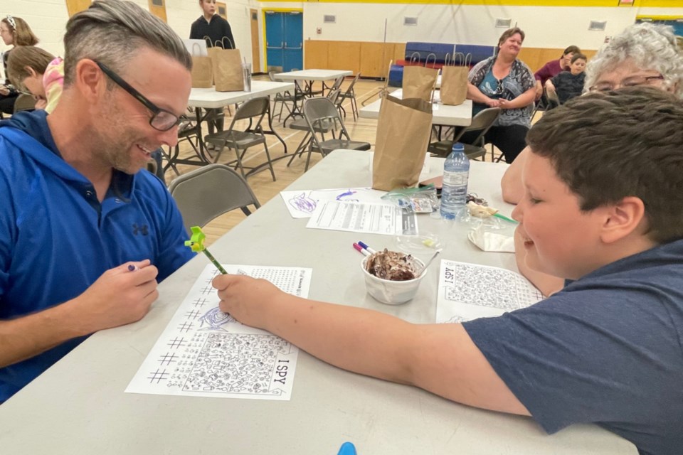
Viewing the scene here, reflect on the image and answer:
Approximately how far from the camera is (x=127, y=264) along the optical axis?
2.75ft

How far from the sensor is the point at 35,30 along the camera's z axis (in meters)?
5.68

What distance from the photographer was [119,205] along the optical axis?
3.32 ft

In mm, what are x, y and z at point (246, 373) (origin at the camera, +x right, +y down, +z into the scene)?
(-159, 245, 681)

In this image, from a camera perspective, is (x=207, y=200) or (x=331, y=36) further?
(x=331, y=36)

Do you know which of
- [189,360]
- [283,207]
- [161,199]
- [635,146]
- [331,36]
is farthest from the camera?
[331,36]

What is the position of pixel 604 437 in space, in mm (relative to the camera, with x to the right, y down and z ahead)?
(373, 299, 576)

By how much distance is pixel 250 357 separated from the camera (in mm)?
720

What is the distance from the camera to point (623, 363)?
500 mm

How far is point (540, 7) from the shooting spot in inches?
415

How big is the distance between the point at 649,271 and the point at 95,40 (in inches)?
43.5

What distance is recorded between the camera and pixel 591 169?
0.60 meters

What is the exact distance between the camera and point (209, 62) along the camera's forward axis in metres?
3.77

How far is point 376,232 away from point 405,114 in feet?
1.66

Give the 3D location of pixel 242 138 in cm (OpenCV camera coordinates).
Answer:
(-94, -84, 382)

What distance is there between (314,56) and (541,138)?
519 inches

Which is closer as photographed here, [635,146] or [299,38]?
[635,146]

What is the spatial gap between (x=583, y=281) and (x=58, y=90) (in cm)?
196

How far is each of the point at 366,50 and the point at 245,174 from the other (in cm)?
967

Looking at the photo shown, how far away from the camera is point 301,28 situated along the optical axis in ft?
41.5

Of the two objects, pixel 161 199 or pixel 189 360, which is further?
pixel 161 199

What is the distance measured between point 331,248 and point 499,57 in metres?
3.34

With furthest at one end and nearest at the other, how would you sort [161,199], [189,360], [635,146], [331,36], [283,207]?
[331,36] > [283,207] > [161,199] > [189,360] > [635,146]
